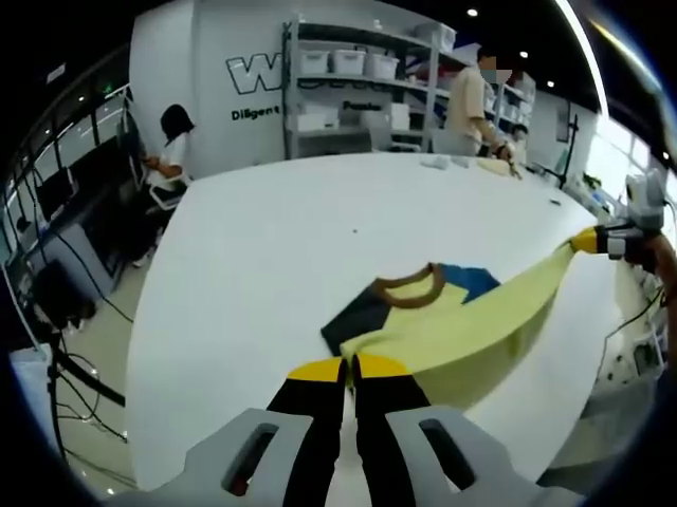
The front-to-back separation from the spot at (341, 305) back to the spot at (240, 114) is 60.9 in.
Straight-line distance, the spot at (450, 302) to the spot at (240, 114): 99.9 in.
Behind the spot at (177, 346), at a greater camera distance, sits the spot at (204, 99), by 52.4 in.
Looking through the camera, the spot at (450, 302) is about 13.1 in away.
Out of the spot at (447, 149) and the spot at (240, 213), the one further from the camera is the spot at (447, 149).
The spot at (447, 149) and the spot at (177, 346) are 61.6 in apart.
